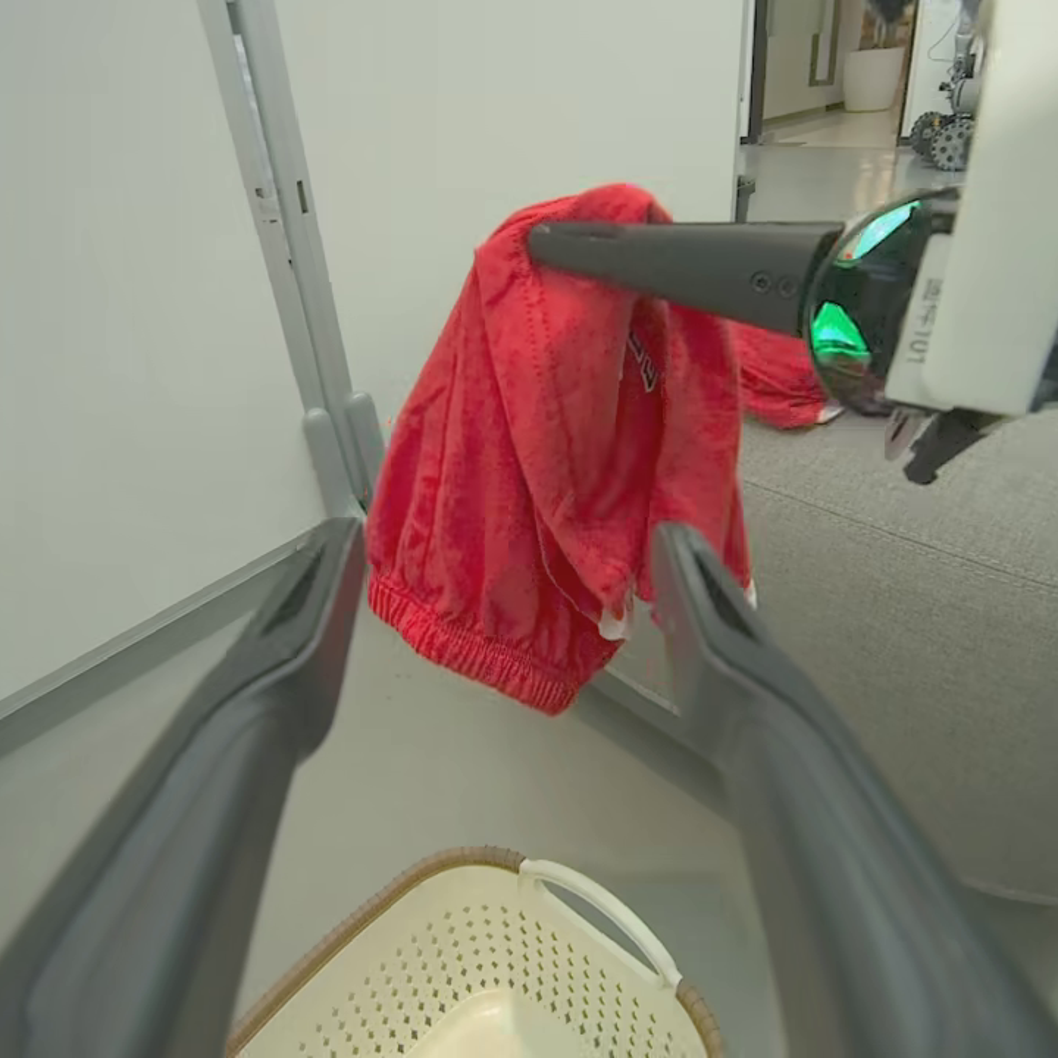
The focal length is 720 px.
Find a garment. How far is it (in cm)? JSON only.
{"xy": [566, 428], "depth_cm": 21.4}
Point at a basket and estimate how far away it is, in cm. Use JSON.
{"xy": [462, 972], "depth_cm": 50.2}
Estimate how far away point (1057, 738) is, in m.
0.388
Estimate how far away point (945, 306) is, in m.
0.130
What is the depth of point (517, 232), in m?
0.205
